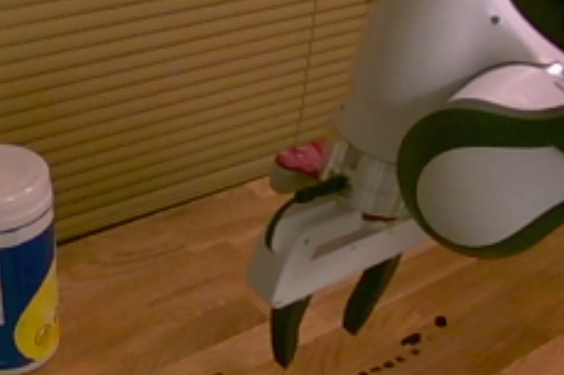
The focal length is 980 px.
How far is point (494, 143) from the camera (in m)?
0.557
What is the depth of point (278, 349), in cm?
82.5
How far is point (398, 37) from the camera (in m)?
0.645
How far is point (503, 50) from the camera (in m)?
0.639
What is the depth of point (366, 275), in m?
0.849
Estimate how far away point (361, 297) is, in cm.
86.2
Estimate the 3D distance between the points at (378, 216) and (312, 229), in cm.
6.5
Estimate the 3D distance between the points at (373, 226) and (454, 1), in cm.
20.1
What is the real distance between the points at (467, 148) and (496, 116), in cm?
2.4
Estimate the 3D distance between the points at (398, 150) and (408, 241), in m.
0.141
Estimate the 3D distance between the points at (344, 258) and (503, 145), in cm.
22.2
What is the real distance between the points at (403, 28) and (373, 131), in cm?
7.9
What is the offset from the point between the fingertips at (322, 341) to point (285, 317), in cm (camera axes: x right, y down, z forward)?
-3.4, -2.7, -6.3
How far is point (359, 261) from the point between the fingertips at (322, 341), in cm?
11.6
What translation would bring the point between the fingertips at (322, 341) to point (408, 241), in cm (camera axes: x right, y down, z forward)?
6.8, -8.9, -4.8
